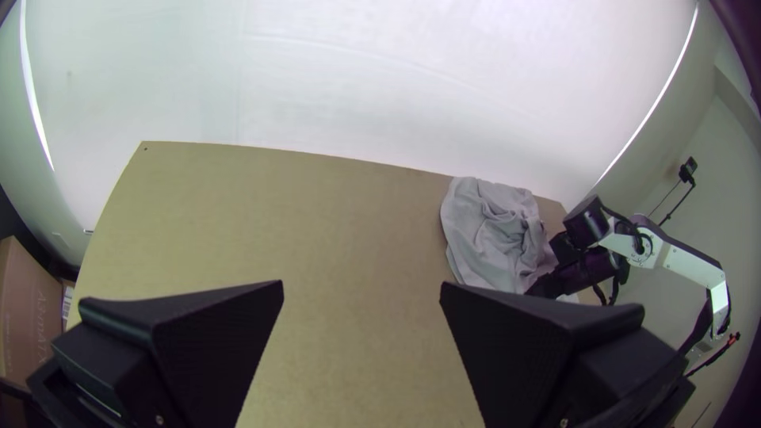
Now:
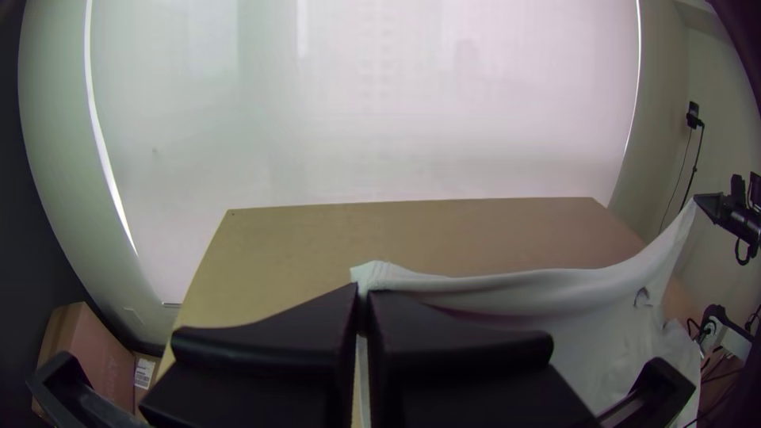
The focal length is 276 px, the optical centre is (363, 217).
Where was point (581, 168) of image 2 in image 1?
[559, 172]
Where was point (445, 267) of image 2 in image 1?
[373, 272]
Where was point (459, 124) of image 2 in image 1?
[441, 86]
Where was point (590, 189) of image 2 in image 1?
[562, 195]
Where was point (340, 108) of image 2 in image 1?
[290, 35]
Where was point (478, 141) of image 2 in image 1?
[458, 112]
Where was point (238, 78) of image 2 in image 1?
out of view
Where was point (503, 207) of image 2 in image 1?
[463, 195]
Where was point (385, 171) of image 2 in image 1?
[332, 121]
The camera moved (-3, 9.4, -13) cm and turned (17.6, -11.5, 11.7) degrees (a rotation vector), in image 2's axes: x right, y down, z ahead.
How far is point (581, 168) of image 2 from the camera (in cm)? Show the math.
Match in image 1: (559, 172)
Lens distortion: too large to triangulate
Estimated depth ≈ 74.7 cm
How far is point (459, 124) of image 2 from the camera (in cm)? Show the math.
Match in image 1: (441, 86)
Lens distortion: too large to triangulate
Estimated depth ≈ 62.7 cm
